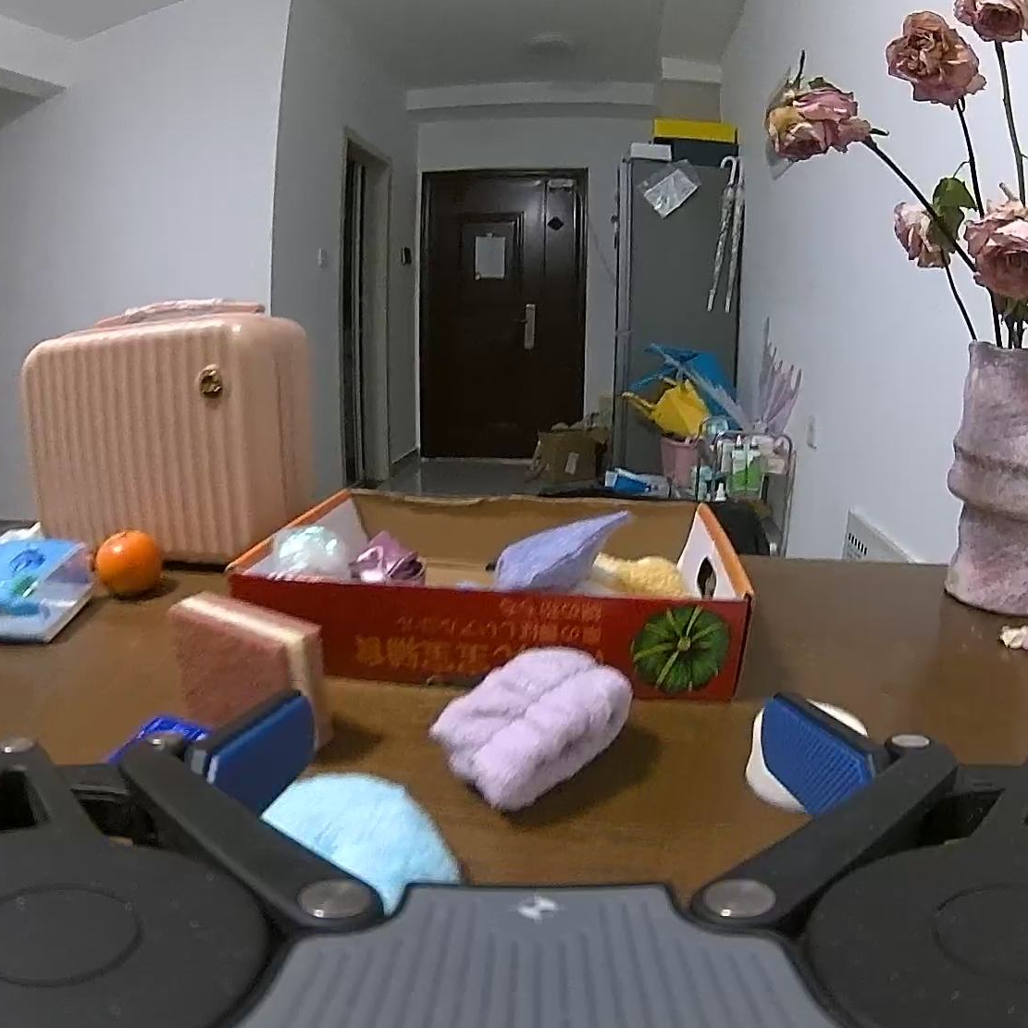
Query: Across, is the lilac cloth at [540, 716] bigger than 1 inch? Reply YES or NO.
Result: YES.
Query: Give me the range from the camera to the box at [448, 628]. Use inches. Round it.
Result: Approximately 16 inches.
